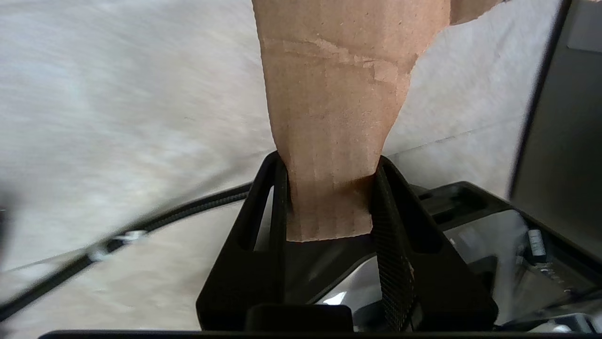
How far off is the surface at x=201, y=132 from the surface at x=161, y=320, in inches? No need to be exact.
roughly 16 inches
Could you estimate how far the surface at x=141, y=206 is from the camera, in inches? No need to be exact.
roughly 19 inches
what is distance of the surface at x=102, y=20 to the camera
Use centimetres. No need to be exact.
roughly 37 centimetres
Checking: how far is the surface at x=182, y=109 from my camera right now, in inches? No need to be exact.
roughly 18 inches
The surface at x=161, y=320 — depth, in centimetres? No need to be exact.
roughly 62 centimetres
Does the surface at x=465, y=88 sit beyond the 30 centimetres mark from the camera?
yes
